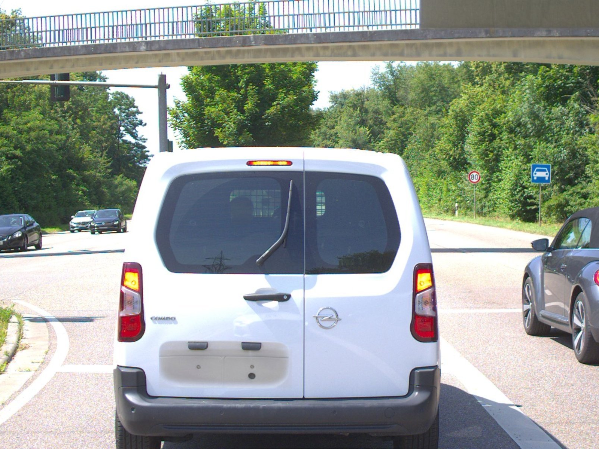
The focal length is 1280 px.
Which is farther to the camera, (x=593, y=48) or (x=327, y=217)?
(x=593, y=48)

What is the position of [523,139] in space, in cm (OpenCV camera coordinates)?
(1102, -417, 6295)

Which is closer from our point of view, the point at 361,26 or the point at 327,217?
the point at 327,217

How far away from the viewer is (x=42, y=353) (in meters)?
12.6

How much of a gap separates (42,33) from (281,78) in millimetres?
9462

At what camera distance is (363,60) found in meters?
38.6

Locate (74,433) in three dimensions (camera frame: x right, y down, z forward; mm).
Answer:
(-1455, 1348, 8336)

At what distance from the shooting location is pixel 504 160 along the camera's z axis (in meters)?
70.6

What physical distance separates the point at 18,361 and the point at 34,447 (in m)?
4.16

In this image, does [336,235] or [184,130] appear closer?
[336,235]

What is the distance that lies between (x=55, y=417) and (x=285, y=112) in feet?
129

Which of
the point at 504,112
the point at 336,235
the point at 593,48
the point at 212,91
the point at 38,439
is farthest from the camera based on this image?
the point at 504,112

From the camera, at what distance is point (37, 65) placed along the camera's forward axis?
40.7m

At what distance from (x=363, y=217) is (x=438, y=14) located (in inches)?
1183

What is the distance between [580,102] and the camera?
58.5m

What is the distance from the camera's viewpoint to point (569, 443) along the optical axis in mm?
7973

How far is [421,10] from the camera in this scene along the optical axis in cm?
3601

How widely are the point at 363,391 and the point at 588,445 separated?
2.06 meters

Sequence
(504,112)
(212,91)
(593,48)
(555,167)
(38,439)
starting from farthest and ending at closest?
(504,112), (555,167), (212,91), (593,48), (38,439)

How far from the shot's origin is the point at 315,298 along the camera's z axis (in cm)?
661

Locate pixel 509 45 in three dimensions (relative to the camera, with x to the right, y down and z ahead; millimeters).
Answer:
(5933, -5028, 36187)

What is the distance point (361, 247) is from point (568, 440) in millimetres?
1787

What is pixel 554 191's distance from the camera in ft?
192
